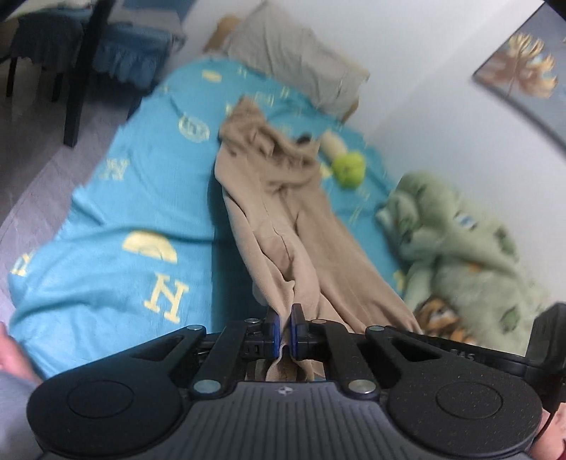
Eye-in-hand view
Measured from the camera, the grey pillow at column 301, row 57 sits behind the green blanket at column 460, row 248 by 17.4 inches.
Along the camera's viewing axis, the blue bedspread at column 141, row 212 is 12.1 inches out.
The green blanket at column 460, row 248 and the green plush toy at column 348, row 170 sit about 15.8 inches from each other.
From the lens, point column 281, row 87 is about 38.1 inches away.
